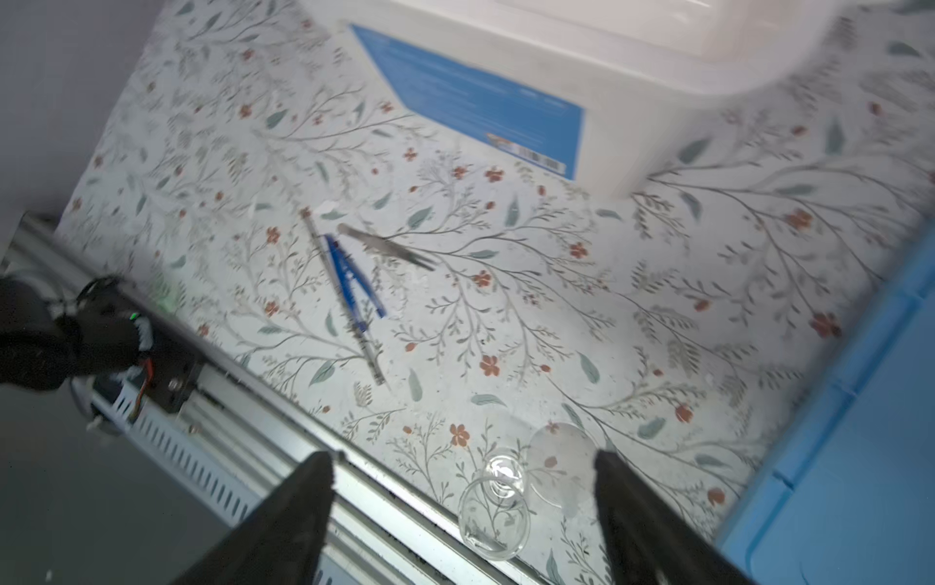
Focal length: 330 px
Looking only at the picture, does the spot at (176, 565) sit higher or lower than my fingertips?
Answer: In the picture, the spot at (176, 565) appears lower than the fingertips.
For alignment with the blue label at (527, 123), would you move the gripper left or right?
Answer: Pretty sure it's right.
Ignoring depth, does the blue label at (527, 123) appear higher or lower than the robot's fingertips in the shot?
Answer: In the shot, the blue label at (527, 123) appears higher than the robot's fingertips.
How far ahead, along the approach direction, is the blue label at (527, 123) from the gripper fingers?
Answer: I'd say 19.0 cm.
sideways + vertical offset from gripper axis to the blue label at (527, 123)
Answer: You'd move 4.8 cm right and 7.9 cm up.
